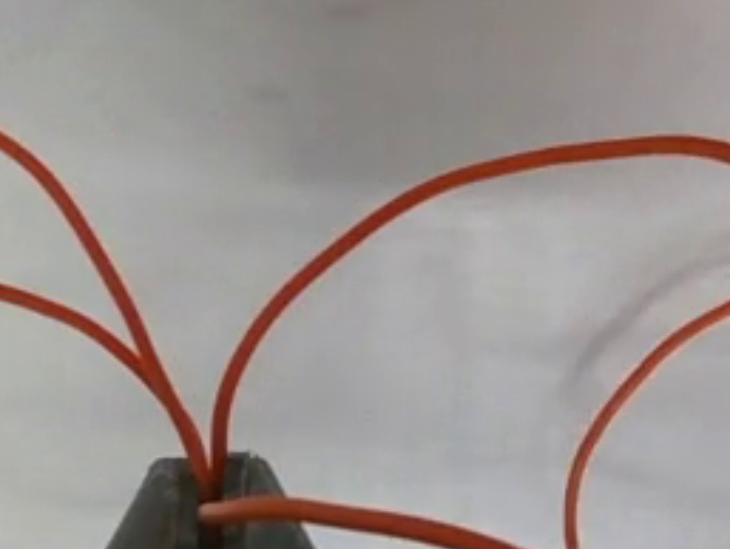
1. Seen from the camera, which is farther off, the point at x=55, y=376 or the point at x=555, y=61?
the point at x=55, y=376
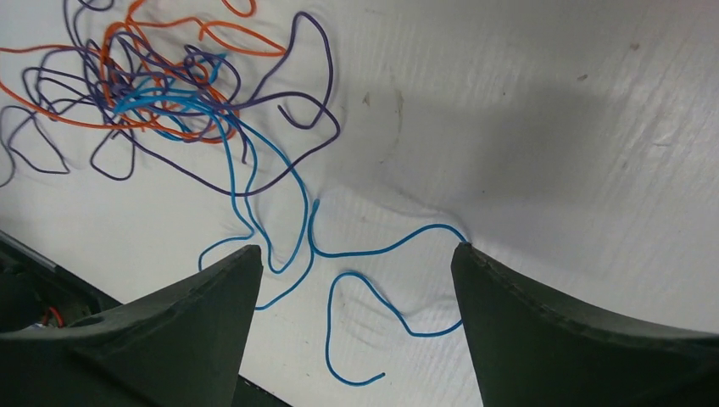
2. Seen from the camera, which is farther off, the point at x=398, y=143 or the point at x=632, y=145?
the point at x=398, y=143
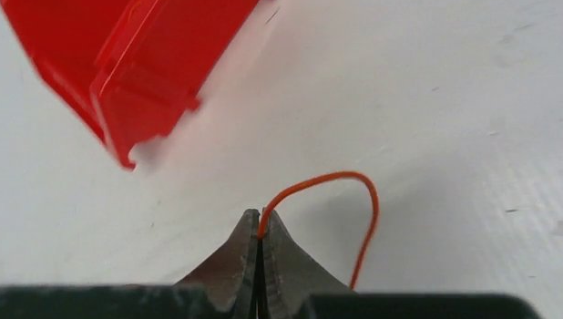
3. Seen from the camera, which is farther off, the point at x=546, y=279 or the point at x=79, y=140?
the point at x=79, y=140
